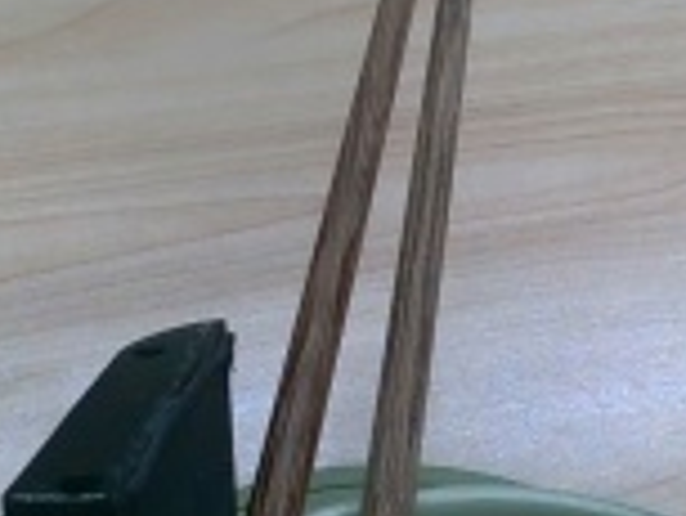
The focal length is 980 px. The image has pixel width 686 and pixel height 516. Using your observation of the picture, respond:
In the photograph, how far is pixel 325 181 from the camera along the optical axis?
208 millimetres

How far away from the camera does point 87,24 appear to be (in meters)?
0.23

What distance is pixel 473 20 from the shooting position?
9.09 inches

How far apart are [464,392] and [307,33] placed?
0.09m

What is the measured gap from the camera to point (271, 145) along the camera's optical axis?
0.21 metres

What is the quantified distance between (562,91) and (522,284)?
0.05m

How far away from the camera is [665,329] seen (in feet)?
0.63

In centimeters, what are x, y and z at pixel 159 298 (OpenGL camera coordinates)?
(-3.6, -0.8, -19.3)

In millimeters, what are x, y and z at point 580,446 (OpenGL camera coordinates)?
(45, -36, -179)

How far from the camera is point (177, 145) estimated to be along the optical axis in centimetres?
21.2

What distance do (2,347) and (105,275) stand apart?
0.02m

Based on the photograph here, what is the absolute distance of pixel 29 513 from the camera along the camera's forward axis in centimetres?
6.8

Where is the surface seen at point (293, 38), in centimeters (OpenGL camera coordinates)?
(-1.1, 4.9, -22.8)

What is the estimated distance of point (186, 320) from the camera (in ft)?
0.63

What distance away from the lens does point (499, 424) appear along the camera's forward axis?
18.2 cm
